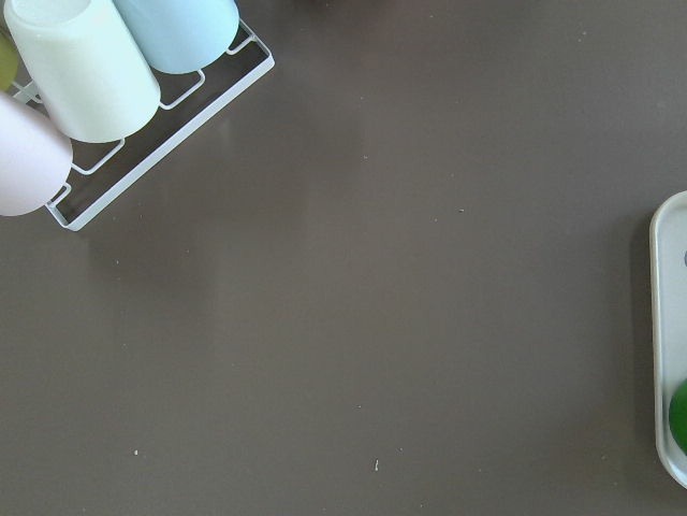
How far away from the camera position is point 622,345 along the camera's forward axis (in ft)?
1.229

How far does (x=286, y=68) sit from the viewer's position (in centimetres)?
43.2

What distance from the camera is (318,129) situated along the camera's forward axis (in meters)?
0.421

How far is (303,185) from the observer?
1.359 feet

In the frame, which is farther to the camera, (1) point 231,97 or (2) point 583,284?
(1) point 231,97

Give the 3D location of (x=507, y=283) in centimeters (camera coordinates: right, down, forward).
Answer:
(12.7, 1.7, 38.8)

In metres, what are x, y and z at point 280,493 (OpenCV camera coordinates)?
(-0.048, 0.176, 0.377)

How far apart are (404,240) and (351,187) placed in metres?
0.061

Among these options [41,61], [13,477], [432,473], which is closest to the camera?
[41,61]

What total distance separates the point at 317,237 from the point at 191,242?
0.344 ft

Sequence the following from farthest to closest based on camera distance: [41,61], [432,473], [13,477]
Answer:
[13,477]
[432,473]
[41,61]

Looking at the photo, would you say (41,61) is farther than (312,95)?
No

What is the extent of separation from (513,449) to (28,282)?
413 mm

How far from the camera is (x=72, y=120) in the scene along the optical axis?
0.321 metres

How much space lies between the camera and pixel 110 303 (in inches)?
16.18

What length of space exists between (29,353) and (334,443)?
10.27 inches

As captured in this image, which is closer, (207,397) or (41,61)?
(41,61)

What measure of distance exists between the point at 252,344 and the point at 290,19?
0.927 feet

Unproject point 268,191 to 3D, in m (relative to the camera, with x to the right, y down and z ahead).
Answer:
(-0.063, -0.057, 0.416)

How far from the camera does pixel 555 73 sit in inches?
16.24

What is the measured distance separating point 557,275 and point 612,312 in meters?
0.048

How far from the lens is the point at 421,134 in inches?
16.26

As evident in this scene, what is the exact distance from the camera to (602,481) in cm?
36.1
